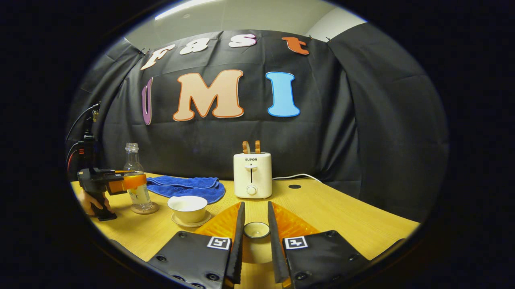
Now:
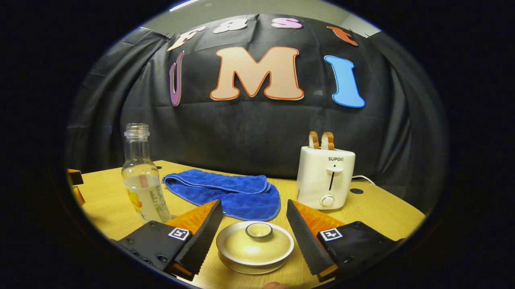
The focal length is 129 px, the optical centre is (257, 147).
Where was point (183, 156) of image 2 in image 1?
[156, 166]
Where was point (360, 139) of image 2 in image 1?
[294, 143]
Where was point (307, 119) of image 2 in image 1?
[248, 131]
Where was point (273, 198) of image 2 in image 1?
[219, 191]
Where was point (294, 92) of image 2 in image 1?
[236, 110]
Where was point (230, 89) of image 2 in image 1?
[187, 111]
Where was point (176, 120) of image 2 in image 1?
[149, 137]
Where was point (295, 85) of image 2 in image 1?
[236, 105]
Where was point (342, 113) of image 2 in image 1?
[277, 123]
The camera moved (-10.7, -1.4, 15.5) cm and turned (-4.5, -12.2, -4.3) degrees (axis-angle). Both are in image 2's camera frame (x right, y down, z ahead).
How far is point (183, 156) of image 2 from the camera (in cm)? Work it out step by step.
Match in image 1: (156, 166)
Lens distortion: too large to triangulate
Depth ≈ 59.2 cm
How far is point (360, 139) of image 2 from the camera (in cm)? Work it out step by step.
Match in image 1: (294, 143)
Lens distortion: too large to triangulate
Depth ≈ 41.7 cm
